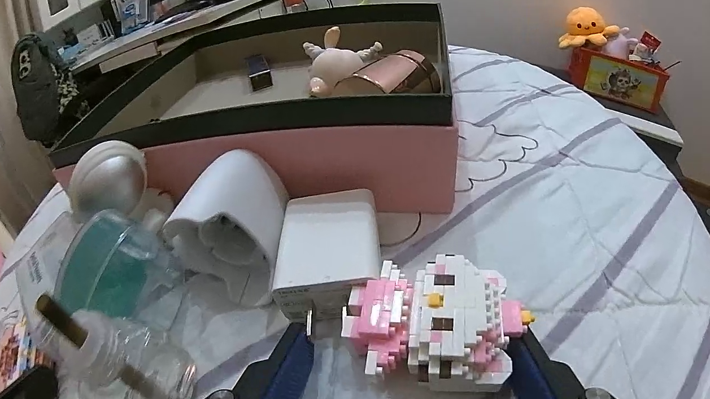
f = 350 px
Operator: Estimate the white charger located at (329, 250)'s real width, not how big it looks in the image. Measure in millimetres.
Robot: About 38 millimetres
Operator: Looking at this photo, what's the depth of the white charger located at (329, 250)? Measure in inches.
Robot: About 4.8 inches
